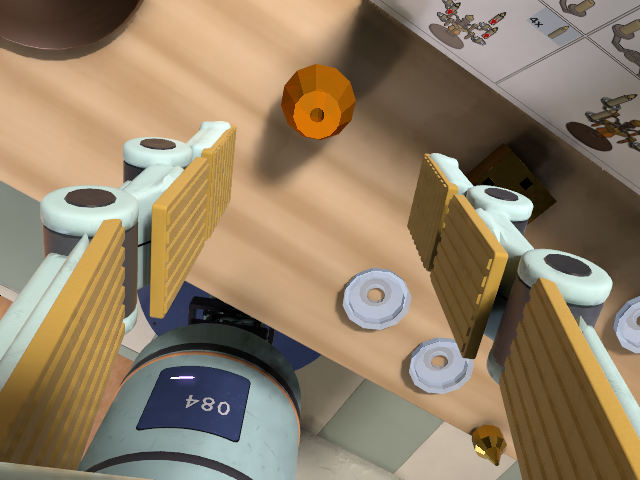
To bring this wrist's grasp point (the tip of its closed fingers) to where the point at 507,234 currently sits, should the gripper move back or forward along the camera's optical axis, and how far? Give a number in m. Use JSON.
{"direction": "back", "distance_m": 0.049}

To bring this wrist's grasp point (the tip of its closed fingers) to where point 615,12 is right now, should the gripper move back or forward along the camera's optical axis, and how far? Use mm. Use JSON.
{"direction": "forward", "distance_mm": 76}

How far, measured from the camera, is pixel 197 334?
82.4 centimetres

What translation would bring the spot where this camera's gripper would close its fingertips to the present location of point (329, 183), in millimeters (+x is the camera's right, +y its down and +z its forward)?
(6, -29, 229)

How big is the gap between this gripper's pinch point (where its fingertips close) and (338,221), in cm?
24.3

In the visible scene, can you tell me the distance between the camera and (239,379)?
29.49 inches

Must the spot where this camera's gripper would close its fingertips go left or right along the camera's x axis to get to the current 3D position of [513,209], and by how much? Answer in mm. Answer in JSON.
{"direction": "right", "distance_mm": 58}

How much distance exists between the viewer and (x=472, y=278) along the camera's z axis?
0.15 metres

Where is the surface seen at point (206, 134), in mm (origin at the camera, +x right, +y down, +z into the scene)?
(-40, -37, 190)

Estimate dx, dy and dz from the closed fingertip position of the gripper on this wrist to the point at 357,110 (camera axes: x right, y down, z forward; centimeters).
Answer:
(2.6, -8.1, 20.5)

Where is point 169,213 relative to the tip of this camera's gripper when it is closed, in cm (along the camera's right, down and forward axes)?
(-3.8, 0.9, -6.9)

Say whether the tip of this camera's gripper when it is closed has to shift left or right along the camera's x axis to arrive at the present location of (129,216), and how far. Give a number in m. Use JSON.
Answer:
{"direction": "left", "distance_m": 0.045}

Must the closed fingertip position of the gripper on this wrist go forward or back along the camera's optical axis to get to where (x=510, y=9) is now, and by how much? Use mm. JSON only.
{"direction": "forward", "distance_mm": 111}

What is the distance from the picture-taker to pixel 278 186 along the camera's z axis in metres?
0.43

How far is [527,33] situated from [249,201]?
0.760 ft

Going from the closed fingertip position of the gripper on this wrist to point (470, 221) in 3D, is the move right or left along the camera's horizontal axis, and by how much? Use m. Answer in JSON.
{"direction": "right", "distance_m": 0.041}

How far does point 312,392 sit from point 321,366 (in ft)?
0.34

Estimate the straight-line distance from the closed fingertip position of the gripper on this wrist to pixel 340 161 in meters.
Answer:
0.23

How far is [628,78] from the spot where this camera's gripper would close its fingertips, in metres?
0.22

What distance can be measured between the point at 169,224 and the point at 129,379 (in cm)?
72.6
